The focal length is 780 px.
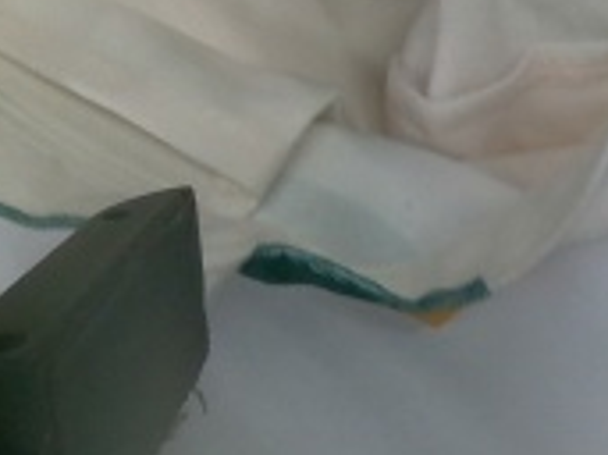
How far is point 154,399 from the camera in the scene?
0.294 feet

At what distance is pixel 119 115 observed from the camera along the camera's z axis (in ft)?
0.560

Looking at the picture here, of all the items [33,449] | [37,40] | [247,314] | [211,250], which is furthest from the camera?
[247,314]

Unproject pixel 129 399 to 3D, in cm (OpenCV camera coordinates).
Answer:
(-1.7, 1.7, 8.3)

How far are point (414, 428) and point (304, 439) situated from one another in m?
0.033

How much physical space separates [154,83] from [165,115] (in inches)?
0.41

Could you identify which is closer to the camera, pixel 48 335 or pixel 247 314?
pixel 48 335

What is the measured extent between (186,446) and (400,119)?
0.128 metres

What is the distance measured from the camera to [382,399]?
0.234 metres

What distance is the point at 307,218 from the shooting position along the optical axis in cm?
16.9

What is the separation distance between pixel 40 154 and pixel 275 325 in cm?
9.3

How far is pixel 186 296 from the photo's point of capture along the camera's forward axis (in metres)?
0.097

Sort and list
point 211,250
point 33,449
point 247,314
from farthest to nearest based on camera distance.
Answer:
point 247,314 > point 211,250 > point 33,449

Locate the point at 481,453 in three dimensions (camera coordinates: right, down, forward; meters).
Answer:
(0.054, 0.068, 0.231)

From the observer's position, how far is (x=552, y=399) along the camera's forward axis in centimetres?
22.4

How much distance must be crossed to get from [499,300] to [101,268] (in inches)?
6.35

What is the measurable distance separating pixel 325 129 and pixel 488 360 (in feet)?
0.312

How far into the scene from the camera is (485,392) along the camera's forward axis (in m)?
0.228

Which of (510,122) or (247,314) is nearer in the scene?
(510,122)

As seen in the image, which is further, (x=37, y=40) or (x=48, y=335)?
(x=37, y=40)

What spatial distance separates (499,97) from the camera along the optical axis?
6.78 inches

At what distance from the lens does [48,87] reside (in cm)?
17.7

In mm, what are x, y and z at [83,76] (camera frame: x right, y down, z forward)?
(-47, -33, 177)
